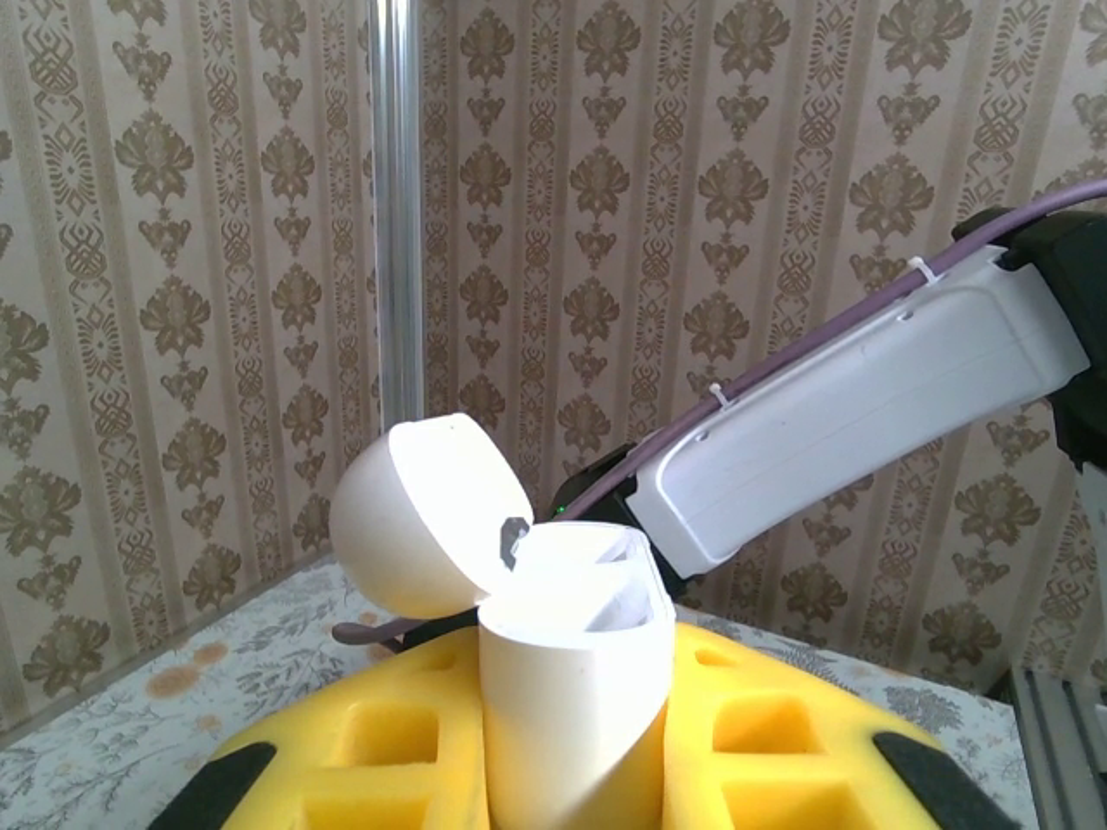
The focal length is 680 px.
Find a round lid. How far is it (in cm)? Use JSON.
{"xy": [415, 519], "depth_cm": 6.3}
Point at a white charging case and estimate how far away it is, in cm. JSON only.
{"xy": [571, 692], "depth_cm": 6.4}
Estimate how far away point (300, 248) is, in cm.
71.9
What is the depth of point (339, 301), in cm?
78.6
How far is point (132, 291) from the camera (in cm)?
57.0
